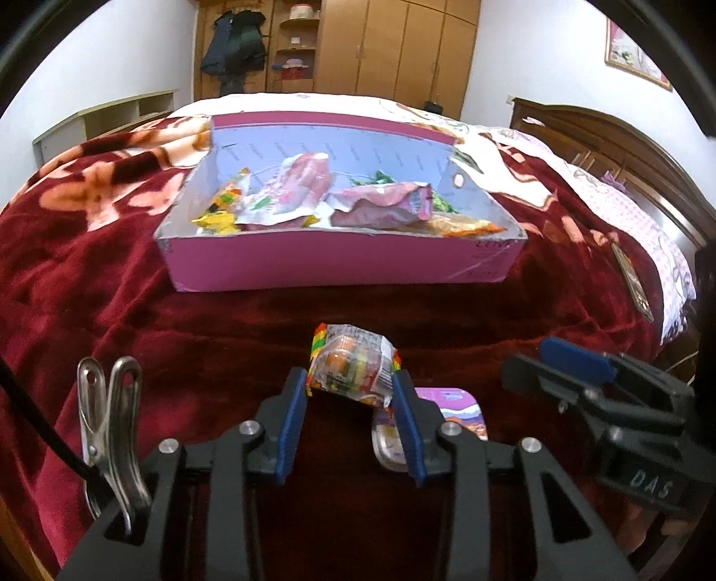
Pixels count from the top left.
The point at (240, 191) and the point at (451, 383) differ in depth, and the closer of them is the point at (451, 383).
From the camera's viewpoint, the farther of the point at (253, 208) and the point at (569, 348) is the point at (253, 208).
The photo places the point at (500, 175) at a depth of fifty-one centimetres.
